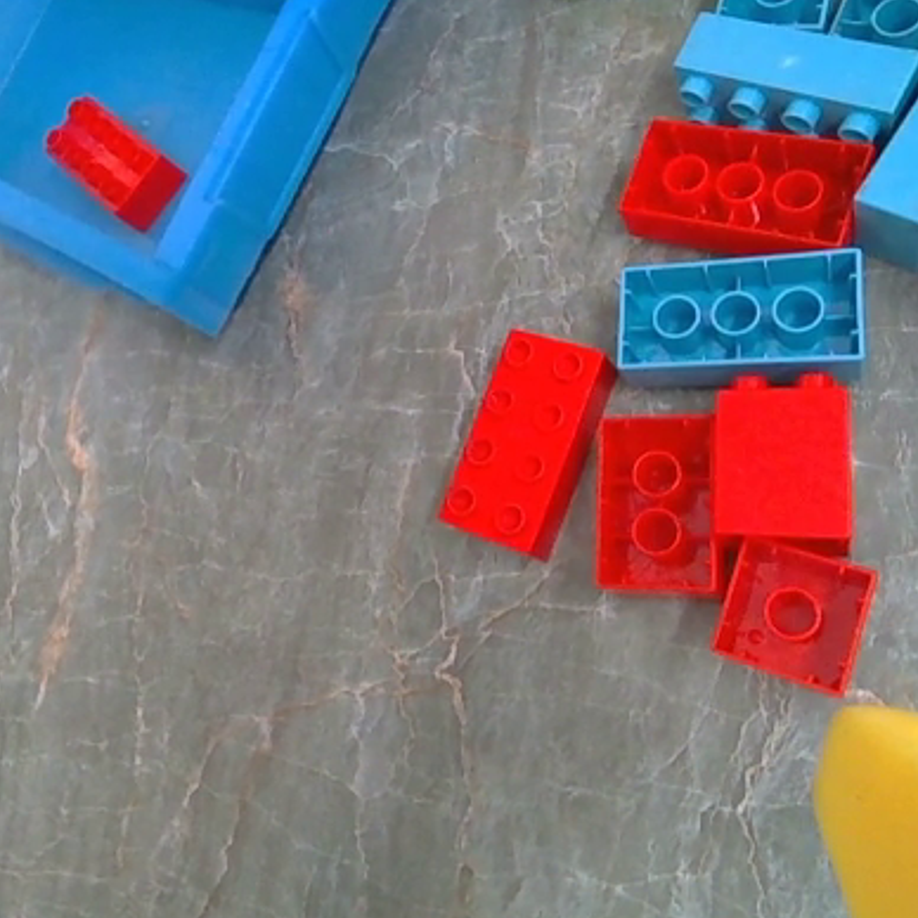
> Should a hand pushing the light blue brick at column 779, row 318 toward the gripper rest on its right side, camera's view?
yes
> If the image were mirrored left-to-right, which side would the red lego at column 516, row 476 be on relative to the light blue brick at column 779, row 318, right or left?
right
